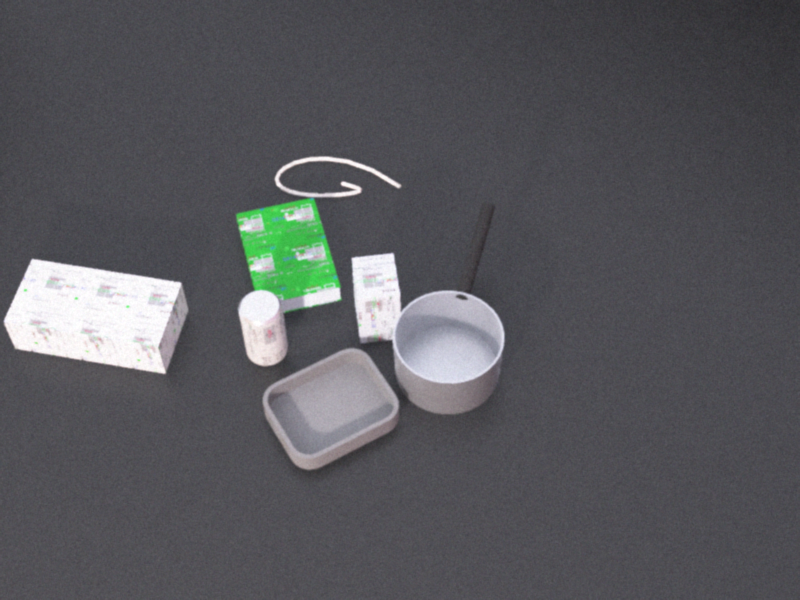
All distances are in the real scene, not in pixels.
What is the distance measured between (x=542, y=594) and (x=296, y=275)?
65.6 cm

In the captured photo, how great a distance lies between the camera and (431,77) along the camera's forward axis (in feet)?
8.02

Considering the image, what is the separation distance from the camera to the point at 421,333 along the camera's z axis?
6.909 ft

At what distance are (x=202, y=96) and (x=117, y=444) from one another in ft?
2.42

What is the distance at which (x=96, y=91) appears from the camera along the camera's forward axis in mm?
2434

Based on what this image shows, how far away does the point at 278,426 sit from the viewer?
1.97 metres

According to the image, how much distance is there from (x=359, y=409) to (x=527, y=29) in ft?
2.97

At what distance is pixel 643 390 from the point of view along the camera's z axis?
80.46 inches

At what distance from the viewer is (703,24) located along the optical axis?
2521 mm

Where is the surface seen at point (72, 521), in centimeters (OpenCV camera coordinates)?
(-48.3, 32.7, 192.4)

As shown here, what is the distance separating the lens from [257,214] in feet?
7.26

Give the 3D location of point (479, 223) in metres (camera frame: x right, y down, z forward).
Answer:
(0.128, -0.123, 2.092)

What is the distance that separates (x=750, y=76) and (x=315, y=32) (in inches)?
32.62

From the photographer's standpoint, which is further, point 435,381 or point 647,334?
point 647,334

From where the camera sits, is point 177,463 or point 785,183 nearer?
point 177,463

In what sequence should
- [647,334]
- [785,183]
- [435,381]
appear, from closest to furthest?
[435,381], [647,334], [785,183]

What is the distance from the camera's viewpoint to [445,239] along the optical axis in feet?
7.29

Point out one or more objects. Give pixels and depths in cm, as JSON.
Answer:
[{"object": "tray", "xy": [331, 408], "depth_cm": 202.7}, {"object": "book", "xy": [289, 254], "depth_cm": 216.2}]
